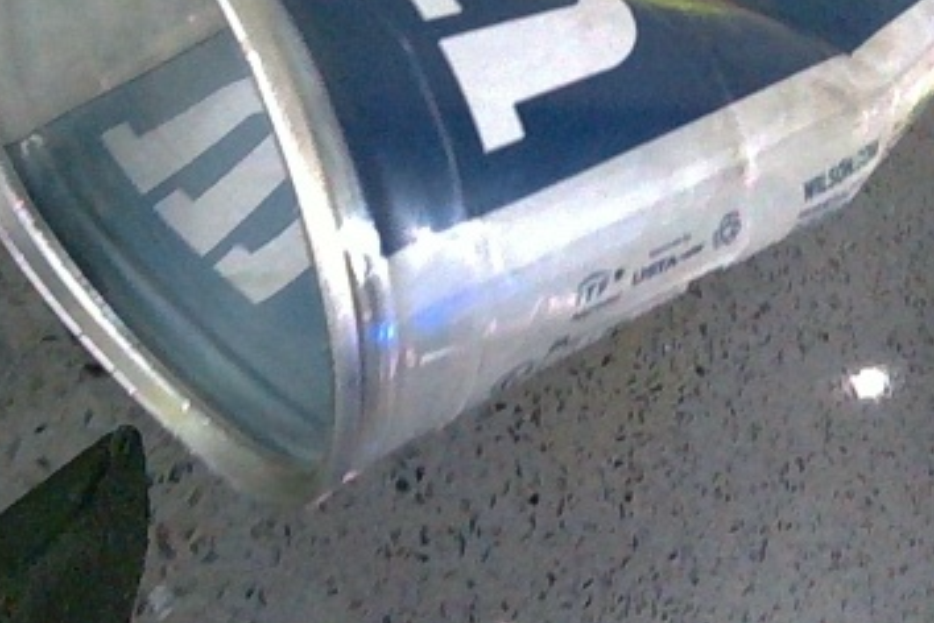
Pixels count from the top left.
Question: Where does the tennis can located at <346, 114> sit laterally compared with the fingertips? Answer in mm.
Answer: left: 19

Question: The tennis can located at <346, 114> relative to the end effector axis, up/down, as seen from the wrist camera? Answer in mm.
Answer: up: 36

